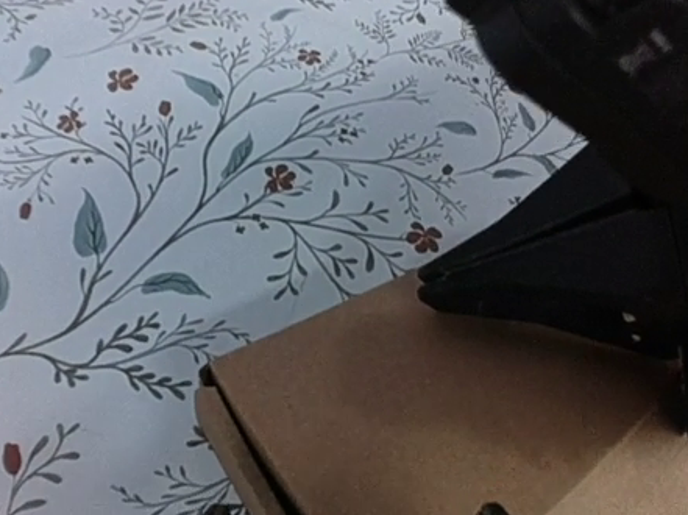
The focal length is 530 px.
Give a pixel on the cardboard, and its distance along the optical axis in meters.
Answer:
[451, 422], 0.123 meters

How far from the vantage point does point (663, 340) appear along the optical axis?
0.396 feet

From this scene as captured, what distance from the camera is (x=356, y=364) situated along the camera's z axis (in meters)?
0.14

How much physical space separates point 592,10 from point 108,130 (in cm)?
22.8

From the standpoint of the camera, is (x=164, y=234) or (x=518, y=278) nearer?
(x=518, y=278)

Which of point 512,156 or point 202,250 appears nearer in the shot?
point 202,250

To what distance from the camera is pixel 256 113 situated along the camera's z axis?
0.838 feet

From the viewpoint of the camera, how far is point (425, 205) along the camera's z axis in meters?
0.26

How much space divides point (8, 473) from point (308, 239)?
155 millimetres

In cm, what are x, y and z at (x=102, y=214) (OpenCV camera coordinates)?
(-10.1, -1.8, 20.7)

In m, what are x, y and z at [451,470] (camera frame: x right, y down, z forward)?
(0.024, 0.048, 0.113)

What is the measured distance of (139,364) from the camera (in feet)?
0.61

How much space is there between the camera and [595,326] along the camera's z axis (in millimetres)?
140

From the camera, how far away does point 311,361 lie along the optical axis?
0.15 m

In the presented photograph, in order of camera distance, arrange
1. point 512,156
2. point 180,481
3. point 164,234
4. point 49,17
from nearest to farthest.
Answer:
point 180,481 < point 164,234 < point 49,17 < point 512,156

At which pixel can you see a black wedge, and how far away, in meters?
(548,267), 0.118 meters

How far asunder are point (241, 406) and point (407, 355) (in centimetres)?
4.8

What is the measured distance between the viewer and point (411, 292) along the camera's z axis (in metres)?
0.16

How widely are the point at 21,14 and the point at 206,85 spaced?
122mm
